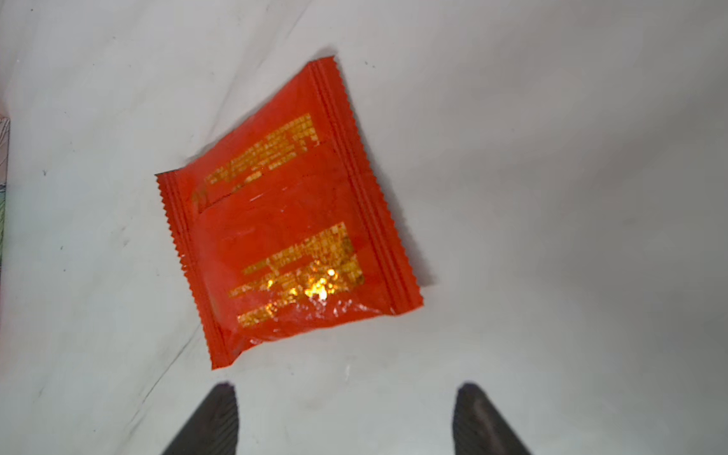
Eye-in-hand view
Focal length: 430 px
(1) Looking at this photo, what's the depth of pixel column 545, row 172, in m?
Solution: 0.119m.
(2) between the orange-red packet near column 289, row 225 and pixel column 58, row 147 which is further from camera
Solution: Pixel column 58, row 147.
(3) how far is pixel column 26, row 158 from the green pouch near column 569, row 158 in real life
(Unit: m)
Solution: Not found.
